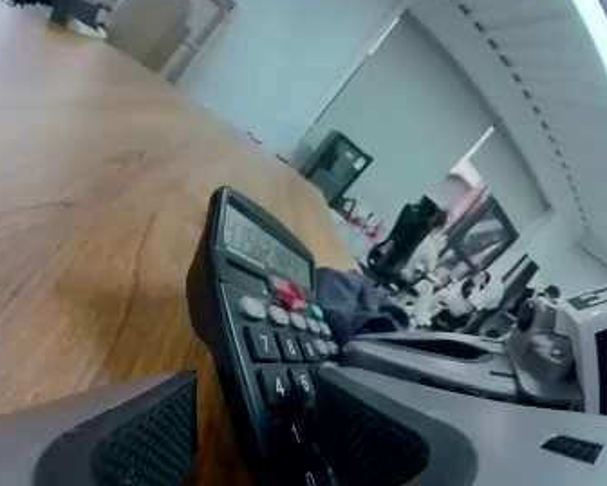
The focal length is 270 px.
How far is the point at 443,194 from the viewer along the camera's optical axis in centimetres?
336.9

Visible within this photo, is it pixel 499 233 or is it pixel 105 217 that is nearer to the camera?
pixel 105 217

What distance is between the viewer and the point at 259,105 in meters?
2.48

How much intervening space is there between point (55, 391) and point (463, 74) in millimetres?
3769

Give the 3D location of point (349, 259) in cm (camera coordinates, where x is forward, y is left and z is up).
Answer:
(49.0, -8.2, -2.9)

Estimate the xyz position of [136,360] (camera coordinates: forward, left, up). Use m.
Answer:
(0.100, 0.071, -0.053)

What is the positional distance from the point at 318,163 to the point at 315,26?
1.37m

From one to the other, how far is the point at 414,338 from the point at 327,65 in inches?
113.48

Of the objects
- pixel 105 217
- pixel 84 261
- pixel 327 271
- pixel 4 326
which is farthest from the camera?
pixel 327 271

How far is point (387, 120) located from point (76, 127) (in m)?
3.11

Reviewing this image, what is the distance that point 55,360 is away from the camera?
73 millimetres

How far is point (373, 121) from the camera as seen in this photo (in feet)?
9.22

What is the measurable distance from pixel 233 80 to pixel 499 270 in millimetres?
4592

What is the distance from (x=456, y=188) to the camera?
3.36 meters

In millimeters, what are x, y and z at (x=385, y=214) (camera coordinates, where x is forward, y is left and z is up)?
(3365, -1014, 351)

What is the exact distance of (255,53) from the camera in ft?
7.38

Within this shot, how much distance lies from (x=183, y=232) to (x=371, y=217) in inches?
130.12

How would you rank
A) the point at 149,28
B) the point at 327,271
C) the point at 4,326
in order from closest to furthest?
1. the point at 4,326
2. the point at 327,271
3. the point at 149,28

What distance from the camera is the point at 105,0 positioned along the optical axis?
1694 mm

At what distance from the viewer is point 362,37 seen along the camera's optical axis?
91.74 inches

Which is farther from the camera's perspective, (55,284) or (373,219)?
(373,219)

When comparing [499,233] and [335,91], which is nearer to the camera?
[335,91]

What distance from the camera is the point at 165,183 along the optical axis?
0.765ft
